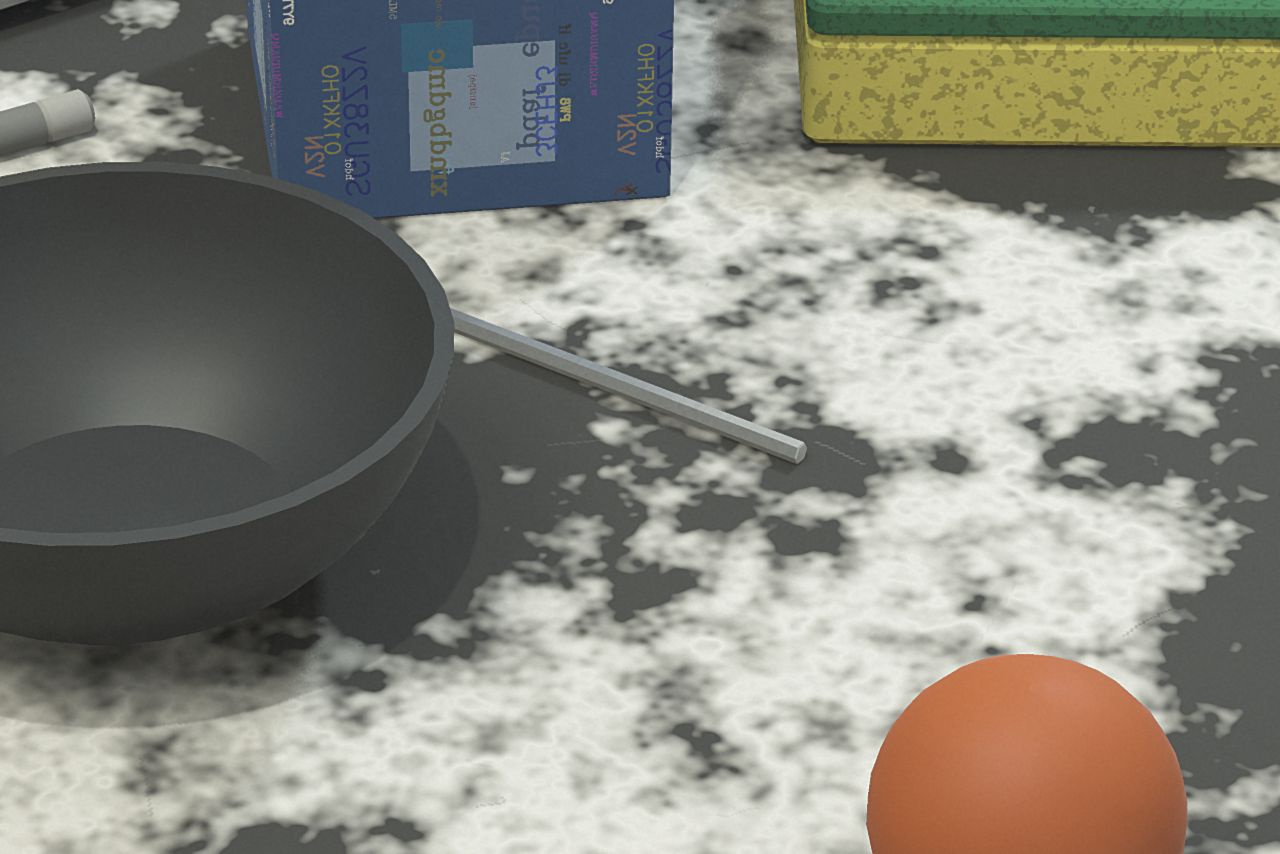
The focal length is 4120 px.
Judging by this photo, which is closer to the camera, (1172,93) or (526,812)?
(526,812)

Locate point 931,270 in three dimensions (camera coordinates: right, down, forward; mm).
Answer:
(50, -27, 702)

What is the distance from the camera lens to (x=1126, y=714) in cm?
54.1

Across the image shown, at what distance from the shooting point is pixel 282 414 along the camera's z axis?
0.649 metres

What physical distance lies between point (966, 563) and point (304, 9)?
0.149 metres

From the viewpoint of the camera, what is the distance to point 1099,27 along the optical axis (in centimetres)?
72.1

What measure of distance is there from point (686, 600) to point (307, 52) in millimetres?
128

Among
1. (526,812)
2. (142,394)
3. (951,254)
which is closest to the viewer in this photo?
(526,812)

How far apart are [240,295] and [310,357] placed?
0.65 inches

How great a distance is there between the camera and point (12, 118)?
0.725m

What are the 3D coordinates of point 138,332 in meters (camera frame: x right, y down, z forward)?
(-0.080, -0.015, 0.657)

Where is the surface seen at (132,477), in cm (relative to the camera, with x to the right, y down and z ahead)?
(-7.9, 0.8, 64.2)

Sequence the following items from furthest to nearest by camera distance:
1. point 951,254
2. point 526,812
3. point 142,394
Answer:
point 951,254 → point 142,394 → point 526,812

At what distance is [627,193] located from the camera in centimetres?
71.8

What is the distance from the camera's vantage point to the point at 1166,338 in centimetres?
68.6

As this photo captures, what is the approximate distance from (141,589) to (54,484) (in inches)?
2.62

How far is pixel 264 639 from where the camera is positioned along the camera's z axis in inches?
24.24

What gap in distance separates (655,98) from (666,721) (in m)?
0.146

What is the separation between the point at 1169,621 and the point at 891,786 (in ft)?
0.309

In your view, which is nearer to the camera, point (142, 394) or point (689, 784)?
point (689, 784)

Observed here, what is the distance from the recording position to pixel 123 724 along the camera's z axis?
599 millimetres

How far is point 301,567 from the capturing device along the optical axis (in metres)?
0.593
